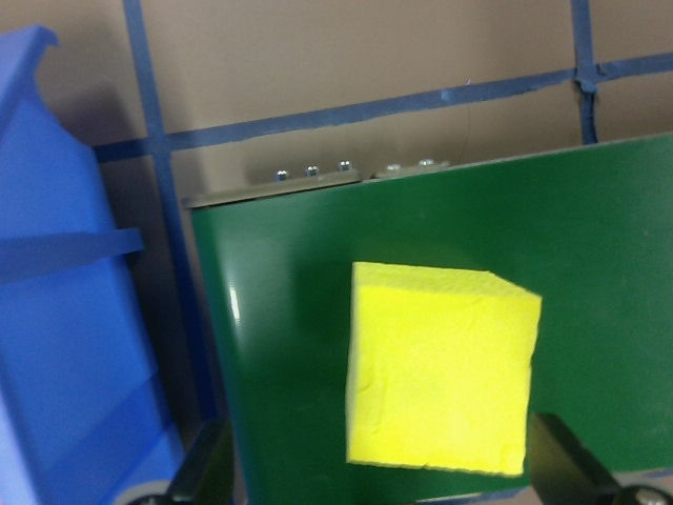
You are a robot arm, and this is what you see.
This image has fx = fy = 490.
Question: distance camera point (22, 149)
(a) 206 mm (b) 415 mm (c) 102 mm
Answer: (a)

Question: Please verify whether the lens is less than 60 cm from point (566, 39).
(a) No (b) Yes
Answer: (b)

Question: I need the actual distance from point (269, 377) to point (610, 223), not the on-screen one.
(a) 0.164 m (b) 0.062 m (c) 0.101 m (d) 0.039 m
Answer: (a)

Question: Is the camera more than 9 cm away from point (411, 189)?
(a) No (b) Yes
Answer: (b)

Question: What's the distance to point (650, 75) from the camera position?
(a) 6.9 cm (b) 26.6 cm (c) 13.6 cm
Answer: (b)

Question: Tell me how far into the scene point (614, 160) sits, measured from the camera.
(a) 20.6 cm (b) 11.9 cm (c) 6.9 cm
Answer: (a)

